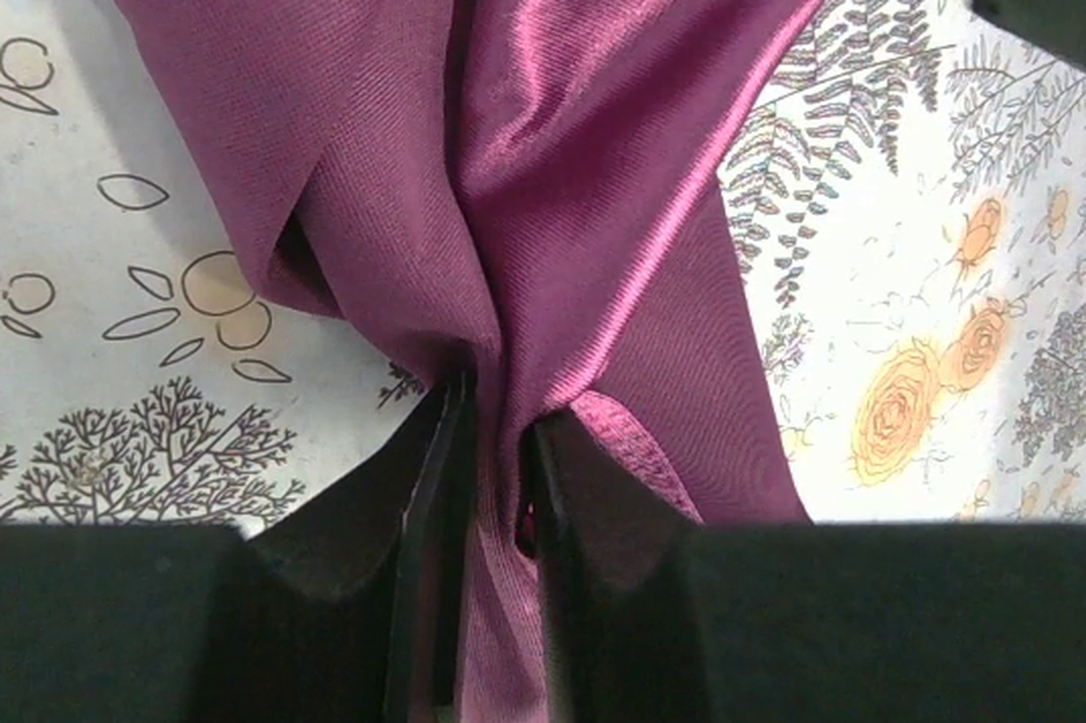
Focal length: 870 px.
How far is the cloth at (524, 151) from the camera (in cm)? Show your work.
Real span ~ 8.6 cm
Opposite edges: (254, 282), (809, 15)
Apparent span = sqrt((809 - 254)**2 + (282 - 15)**2) = 616 px
Depth = focal length * real span / apparent span = 870 * 8.6 / 616 = 12.1 cm
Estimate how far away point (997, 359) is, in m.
0.272
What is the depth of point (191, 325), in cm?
12.3
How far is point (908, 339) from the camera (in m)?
0.237
